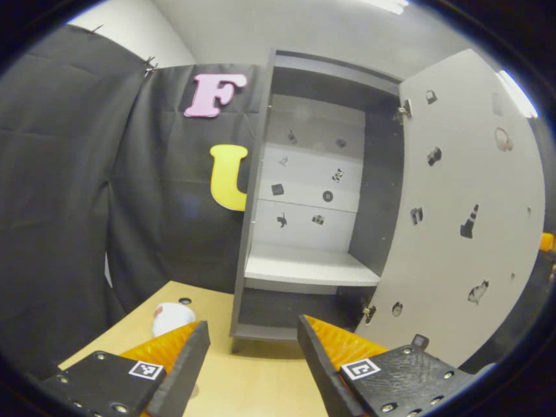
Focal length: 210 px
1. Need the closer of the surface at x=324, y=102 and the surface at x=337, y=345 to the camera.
The surface at x=337, y=345
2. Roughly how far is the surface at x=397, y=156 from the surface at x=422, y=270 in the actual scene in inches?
13.6 in
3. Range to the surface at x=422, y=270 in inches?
13.2 in
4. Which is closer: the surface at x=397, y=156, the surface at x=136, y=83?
The surface at x=397, y=156
